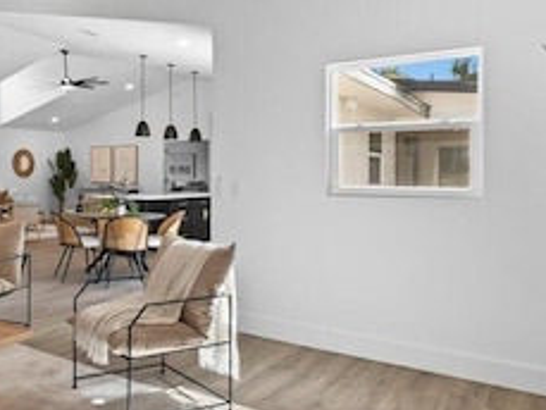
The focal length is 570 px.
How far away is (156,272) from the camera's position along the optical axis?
3.45 m

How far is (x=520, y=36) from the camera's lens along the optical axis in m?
3.97

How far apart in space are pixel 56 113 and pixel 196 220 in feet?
20.1

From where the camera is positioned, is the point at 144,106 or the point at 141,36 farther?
the point at 144,106

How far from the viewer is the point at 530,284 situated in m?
4.02

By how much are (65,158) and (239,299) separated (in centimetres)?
1018

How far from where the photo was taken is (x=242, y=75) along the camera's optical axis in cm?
458

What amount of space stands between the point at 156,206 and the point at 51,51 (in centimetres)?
317

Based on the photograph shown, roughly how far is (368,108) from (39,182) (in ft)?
36.1

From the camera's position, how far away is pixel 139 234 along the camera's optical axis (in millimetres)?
5990

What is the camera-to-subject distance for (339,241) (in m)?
4.41

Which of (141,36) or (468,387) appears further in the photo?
(141,36)

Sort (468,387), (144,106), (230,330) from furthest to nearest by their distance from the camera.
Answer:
(144,106), (468,387), (230,330)

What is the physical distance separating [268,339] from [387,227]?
1.21 metres

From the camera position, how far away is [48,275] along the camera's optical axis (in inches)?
259

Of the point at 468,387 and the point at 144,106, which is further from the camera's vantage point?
the point at 144,106

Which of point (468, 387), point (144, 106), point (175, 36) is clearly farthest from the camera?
point (144, 106)

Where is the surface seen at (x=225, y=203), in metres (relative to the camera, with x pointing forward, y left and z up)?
(4.70, 0.43, 0.01)

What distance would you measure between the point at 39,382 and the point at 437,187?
283cm

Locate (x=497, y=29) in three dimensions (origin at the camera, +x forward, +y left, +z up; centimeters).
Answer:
(400, -124, 108)

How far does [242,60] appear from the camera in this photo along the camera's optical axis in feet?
15.0

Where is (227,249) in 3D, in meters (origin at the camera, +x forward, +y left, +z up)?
(3.21, 0.28, -0.24)

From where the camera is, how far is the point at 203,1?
15.2 ft
